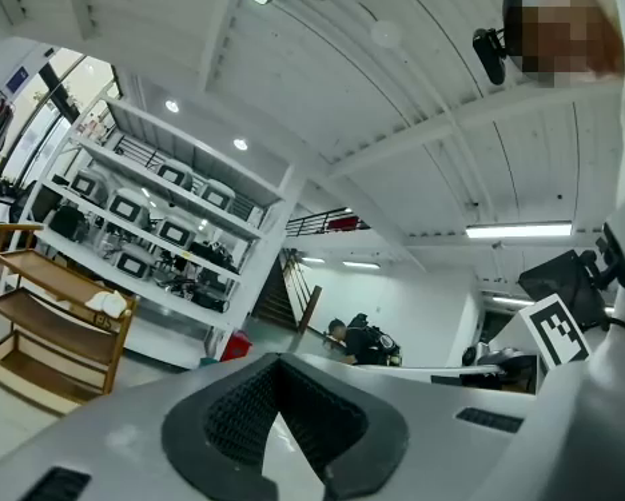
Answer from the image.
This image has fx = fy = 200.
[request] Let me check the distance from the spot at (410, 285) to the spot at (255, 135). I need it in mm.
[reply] 4289 millimetres
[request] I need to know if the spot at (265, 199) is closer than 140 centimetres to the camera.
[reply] Nope
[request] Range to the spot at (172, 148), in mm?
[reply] 1540 millimetres
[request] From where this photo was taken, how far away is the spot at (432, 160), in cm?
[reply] 200.9 centimetres
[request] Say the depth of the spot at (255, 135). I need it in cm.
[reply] 218.0 centimetres
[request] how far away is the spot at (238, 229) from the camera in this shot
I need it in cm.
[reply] 178.7 centimetres
